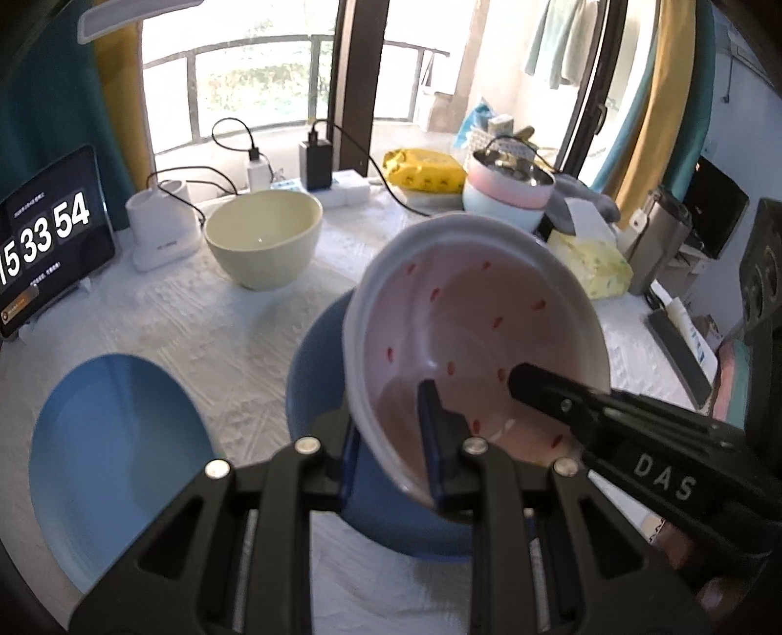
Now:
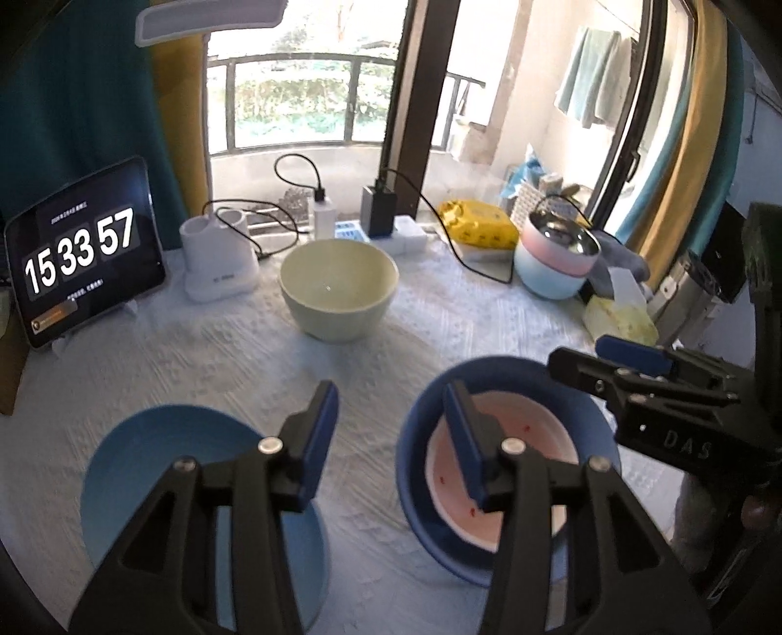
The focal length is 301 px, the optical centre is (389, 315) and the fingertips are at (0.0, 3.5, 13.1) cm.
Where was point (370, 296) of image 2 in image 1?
[290, 234]
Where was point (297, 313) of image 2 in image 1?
[223, 261]
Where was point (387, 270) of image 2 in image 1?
[312, 210]
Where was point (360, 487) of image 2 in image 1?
[279, 435]
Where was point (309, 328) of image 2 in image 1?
[239, 278]
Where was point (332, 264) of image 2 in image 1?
[262, 215]
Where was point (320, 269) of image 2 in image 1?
[246, 219]
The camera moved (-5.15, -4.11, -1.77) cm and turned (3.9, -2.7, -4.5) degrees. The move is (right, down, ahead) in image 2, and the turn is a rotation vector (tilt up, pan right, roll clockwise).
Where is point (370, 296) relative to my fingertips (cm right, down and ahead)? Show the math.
Match in image 1: (290, 234)
Lens distortion: too large to triangulate
Estimated depth ≈ 33.4 cm
Right of the camera = (x − centre x) × depth ÷ focal length = (370 − 389) × 33.4 ÷ 301 = -2.1 cm
Down from the camera = (y − centre y) × depth ÷ focal length = (296 − 315) × 33.4 ÷ 301 = -2.1 cm
Offset = (right, down, depth) − fingertips = (-2.1, -2.1, 33.4) − (0.0, 3.5, 13.1) = (-2.1, -5.6, 20.3) cm
Between the fingers? no
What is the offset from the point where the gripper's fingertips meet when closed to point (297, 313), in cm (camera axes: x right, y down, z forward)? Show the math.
Match in image 1: (223, 261)
Lens distortion: too large to triangulate
Estimated depth ≈ 25.9 cm
Right of the camera ≈ -8.2 cm
Down from the camera ≈ -0.2 cm
Offset = (right, down, depth) − fingertips = (-8.2, -0.2, 25.9) − (0.0, 3.5, 13.1) = (-8.2, -3.7, 12.8) cm
Between the fingers? no
